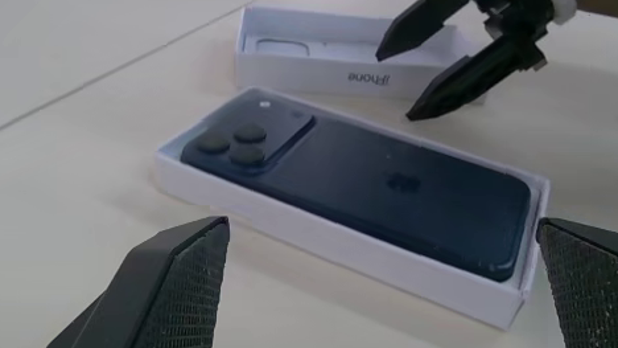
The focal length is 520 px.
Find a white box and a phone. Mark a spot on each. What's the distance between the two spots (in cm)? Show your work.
White box: at (490, 302), depth ~ 19.9 cm
Phone: at (403, 176), depth ~ 24.3 cm
Difference across the image ~ 5.7 cm
Depth difference = 24.3 - 19.9 = 4.4 cm
Straight-line distance = sqrt(difference across the image**2 + depth difference**2) = sqrt(5.7**2 + 4.4**2) = 7.2 cm
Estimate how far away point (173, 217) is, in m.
0.240
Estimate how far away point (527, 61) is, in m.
0.311
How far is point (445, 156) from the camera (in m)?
0.265
